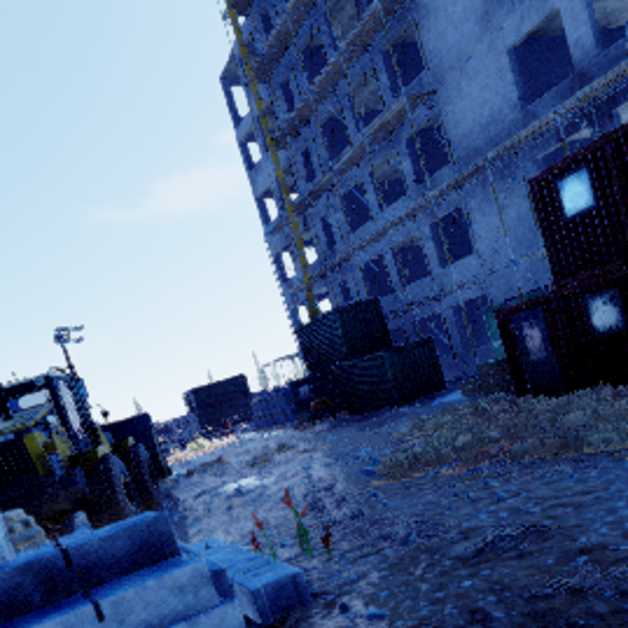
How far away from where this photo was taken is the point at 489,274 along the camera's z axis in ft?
108

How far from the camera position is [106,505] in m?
16.1

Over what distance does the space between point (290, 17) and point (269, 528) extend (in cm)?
3510

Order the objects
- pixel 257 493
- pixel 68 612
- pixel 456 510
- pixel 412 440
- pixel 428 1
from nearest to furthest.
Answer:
pixel 68 612
pixel 456 510
pixel 257 493
pixel 412 440
pixel 428 1

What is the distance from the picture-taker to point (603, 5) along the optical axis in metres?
29.9

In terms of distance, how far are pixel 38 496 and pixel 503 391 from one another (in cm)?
1432

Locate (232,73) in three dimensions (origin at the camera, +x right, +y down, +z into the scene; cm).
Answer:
(-558, -1593, 5663)

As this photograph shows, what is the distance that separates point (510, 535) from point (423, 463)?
629 centimetres

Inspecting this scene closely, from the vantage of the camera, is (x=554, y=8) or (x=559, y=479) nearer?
(x=559, y=479)

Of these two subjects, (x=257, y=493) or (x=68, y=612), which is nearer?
(x=68, y=612)

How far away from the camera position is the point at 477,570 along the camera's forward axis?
22.5ft

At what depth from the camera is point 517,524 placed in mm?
8074

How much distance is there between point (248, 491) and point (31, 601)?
43.0 ft

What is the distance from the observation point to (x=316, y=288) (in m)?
50.1

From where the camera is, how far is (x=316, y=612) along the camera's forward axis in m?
7.00

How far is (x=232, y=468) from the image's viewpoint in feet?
89.9

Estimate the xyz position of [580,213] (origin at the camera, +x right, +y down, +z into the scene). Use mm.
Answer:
(5796, -2011, 16841)

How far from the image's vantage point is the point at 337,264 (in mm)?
45262

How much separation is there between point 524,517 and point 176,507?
13526 mm

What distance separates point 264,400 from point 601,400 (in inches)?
1436

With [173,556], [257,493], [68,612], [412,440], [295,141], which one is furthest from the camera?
[295,141]

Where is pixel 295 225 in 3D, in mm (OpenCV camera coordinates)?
(-1009, -4641, 44983)

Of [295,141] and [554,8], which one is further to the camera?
[295,141]
